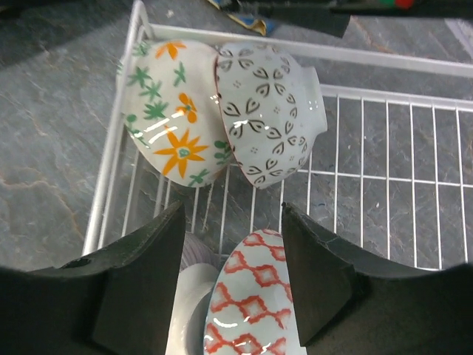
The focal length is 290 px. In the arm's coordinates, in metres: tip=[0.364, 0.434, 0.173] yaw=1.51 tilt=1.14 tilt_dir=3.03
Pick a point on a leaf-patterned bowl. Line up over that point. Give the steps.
Leaf-patterned bowl: at (271, 101)
Spot straight below the gripper: (216, 231)
Gap right in the picture: about 0.026 m
Gap up in the picture: about 0.071 m
Picture right, in the arm's axes = (cos(yaw), sin(yaw)) = (cos(1.51), sin(1.51)) = (0.061, 0.998)
Picture up, in the arm's axes = (-sin(yaw), cos(yaw)) = (-0.998, 0.061)
Move = gap right * picture right + gap up * picture up = 0.026 * (0.061, 0.998) + 0.071 * (-0.998, 0.061) = (-0.069, 0.030) m
New position = tip + move = (0.364, 0.434) + (-0.069, 0.030) = (0.295, 0.464) m
Length of the move = sqrt((-0.069)^2 + 0.030^2) = 0.075 m
Lined up before moving (within 0.02 m)? 0.075 >= 0.02, so no
